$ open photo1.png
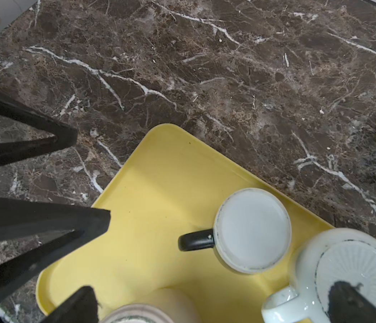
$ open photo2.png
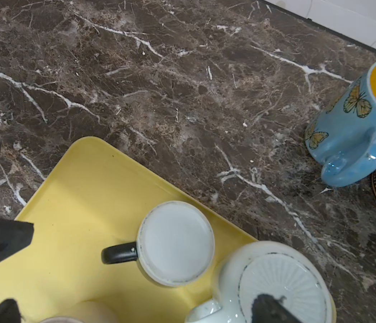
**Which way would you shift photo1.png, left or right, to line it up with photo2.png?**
left

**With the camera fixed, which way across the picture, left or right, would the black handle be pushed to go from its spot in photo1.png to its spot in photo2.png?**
left

